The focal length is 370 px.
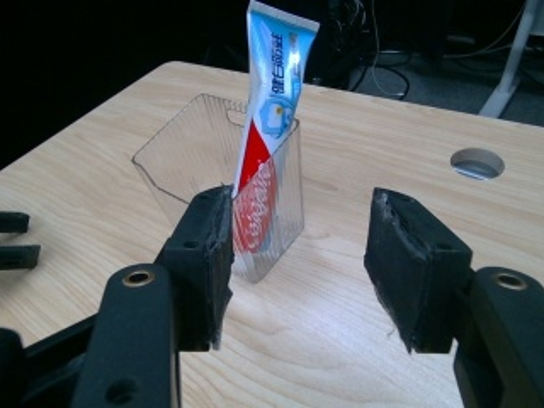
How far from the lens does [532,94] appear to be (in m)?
1.49

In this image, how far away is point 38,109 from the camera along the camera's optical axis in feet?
2.78

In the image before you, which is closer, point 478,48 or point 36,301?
point 36,301

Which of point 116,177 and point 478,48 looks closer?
point 116,177

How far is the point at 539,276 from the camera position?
0.28 metres

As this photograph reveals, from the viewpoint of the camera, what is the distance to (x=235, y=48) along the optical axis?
1584 mm

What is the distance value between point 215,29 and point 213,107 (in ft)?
4.44

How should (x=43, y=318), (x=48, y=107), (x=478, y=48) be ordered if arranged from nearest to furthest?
(x=43, y=318) → (x=48, y=107) → (x=478, y=48)

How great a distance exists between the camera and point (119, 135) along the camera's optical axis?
20.68 inches

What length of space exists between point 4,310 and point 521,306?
412 mm

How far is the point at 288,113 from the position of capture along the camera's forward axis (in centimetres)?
26.0

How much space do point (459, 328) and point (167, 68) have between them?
68.1 centimetres

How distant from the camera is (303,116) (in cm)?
48.4

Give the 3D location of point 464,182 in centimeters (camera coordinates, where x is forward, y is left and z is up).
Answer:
(36.1, -18.9, 2.1)

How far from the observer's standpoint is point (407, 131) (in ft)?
1.41

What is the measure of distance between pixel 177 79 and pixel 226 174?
0.33m

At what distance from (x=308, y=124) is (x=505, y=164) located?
8.71 inches

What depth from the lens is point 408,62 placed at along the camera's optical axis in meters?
1.81

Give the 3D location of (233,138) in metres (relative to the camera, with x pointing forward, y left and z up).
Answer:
(0.338, 0.035, 0.060)

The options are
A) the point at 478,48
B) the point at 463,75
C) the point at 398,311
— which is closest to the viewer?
the point at 398,311

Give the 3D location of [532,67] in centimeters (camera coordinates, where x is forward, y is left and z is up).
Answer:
(162.0, -115.2, 60.5)

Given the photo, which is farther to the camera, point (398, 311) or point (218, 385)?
point (218, 385)

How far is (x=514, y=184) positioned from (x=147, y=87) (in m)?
0.55
